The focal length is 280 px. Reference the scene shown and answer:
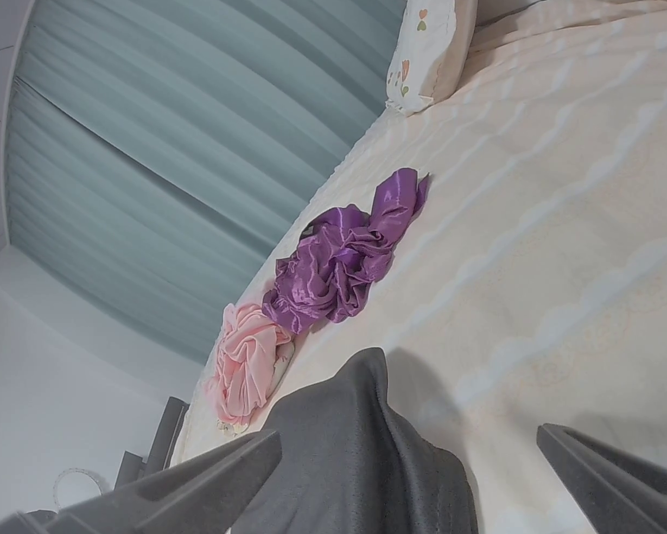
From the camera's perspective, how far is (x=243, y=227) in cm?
184.1

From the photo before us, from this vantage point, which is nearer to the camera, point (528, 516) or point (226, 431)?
point (528, 516)

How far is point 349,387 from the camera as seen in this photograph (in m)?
0.157

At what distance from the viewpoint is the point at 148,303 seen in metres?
2.353

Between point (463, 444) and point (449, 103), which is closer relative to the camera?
point (463, 444)

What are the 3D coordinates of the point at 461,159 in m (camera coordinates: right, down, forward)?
(0.139, -0.126, 0.288)

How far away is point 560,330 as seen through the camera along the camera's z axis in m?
0.102

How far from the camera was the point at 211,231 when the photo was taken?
1.851 m

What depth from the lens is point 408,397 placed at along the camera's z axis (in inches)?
6.70

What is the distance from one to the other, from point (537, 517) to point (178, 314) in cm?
276.6

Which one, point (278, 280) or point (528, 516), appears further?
point (278, 280)

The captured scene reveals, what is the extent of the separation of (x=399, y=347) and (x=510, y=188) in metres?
0.156

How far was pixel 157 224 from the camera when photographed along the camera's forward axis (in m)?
1.867

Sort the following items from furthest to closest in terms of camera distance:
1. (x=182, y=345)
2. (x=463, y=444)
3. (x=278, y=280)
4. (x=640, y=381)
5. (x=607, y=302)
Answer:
(x=182, y=345)
(x=278, y=280)
(x=463, y=444)
(x=607, y=302)
(x=640, y=381)

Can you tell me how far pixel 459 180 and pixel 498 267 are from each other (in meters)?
0.137

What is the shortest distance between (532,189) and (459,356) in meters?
0.134

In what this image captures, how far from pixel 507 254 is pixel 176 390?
3.140m

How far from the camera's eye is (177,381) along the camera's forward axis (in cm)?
258.0

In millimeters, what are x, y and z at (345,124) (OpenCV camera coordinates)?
(38, -736, 1399)

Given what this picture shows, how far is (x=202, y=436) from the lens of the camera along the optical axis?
73.4 cm

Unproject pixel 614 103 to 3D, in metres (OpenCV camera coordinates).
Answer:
(0.202, -0.135, 0.129)

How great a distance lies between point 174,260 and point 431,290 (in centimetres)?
222.4

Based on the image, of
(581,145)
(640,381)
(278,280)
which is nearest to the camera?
(640,381)
